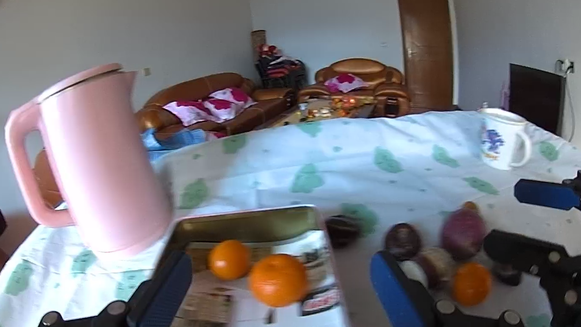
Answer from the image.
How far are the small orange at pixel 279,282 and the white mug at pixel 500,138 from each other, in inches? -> 17.1 inches
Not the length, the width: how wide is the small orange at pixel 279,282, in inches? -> 1.8 inches
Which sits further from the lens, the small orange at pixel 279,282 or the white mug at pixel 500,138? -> the white mug
